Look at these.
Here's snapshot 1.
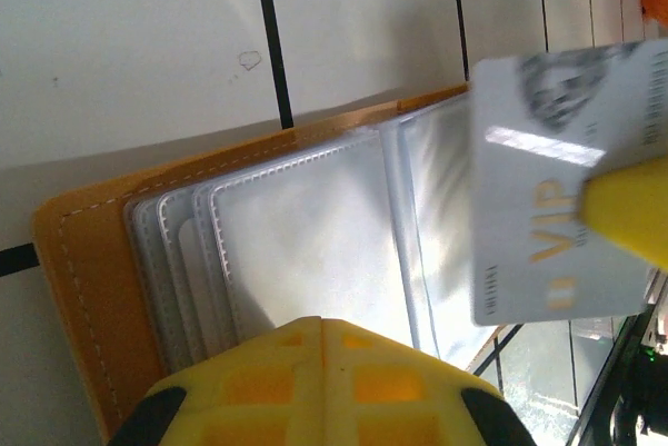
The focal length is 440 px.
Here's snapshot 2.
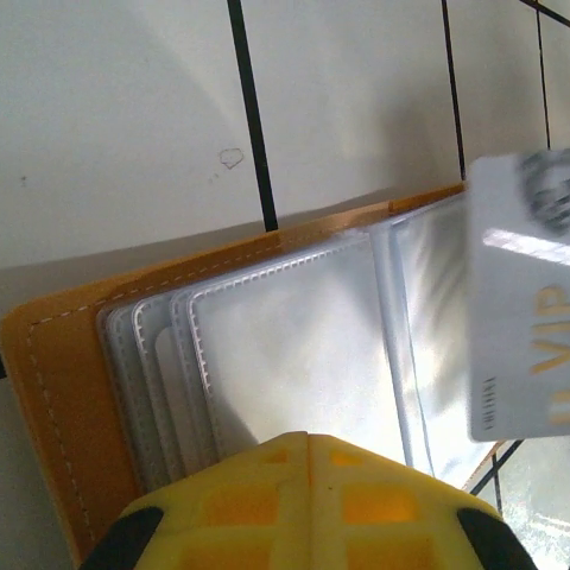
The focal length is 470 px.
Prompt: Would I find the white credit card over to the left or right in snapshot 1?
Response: right

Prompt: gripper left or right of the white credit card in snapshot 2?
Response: left

